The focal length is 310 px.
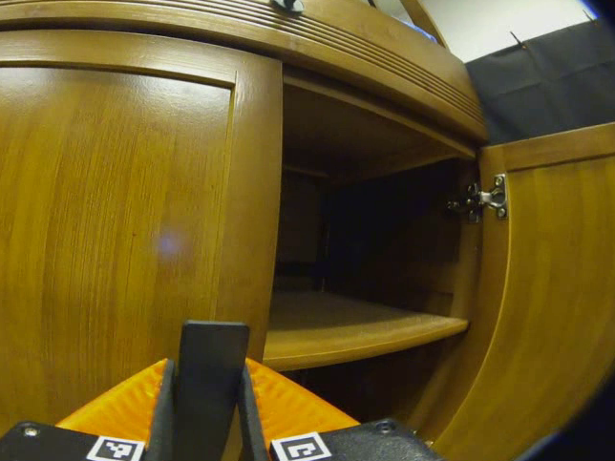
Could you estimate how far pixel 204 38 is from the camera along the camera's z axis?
15.4 centimetres

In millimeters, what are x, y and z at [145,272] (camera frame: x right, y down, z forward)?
(-80, 25, 137)

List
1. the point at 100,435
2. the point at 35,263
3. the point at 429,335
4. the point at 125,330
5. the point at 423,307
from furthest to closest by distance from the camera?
the point at 423,307, the point at 429,335, the point at 125,330, the point at 35,263, the point at 100,435

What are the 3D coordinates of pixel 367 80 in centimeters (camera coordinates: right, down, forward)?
(5.7, -13.1, 21.7)

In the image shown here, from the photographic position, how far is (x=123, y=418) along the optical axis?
0.07 m

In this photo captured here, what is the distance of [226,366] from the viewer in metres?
0.12

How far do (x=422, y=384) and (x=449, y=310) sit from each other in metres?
0.12

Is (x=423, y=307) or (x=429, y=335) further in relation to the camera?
(x=423, y=307)

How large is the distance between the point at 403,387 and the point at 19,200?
48.7 centimetres

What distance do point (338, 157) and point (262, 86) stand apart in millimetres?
269

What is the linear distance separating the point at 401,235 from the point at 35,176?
441mm

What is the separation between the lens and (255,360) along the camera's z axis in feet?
0.54

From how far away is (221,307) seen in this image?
158 millimetres

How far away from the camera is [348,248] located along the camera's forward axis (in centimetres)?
56.4

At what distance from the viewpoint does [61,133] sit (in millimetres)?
110

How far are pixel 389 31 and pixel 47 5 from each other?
0.31 m

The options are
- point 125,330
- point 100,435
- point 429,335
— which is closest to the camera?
point 100,435

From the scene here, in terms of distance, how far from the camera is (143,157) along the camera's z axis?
136 mm

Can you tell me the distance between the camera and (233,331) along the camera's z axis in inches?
4.85

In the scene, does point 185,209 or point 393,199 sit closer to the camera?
point 185,209

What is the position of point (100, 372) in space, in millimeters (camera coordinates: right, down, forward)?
(-102, 92, 121)

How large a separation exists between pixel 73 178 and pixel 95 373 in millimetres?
122
